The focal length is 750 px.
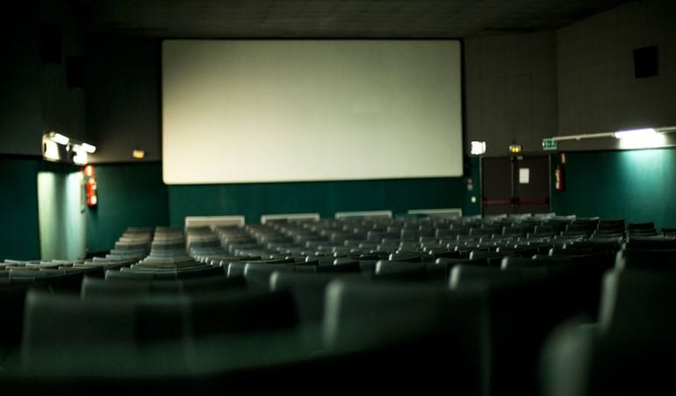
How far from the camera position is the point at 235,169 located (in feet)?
79.5

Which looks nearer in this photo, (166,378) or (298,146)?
(166,378)

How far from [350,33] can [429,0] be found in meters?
4.67

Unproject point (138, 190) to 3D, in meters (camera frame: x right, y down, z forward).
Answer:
(-6.29, -0.25, 23.48)

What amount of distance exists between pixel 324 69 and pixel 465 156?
5.69 m

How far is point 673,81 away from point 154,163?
15323 millimetres

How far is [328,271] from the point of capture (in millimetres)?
4484

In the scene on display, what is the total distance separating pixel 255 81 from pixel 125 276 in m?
20.3

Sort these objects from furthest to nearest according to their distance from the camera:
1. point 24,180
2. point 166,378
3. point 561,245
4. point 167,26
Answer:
point 167,26 > point 24,180 > point 561,245 > point 166,378

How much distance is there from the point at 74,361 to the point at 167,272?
3.73 meters

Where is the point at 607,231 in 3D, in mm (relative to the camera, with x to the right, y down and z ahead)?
(4607, 571, 12766)

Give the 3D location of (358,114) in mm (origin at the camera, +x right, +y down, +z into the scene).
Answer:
(692, -2796, 25000)

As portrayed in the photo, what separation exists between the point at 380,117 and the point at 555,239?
1512 centimetres

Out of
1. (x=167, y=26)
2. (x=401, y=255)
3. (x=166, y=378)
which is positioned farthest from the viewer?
(x=167, y=26)

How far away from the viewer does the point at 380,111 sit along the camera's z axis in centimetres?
2508

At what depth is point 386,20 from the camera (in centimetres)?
2248

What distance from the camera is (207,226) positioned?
20.4m

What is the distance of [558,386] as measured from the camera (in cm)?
105

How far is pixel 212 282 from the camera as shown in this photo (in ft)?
9.98

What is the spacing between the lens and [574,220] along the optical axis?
53.8ft

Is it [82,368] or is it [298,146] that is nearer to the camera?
[82,368]

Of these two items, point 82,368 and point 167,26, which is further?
point 167,26

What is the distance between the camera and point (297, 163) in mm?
24672
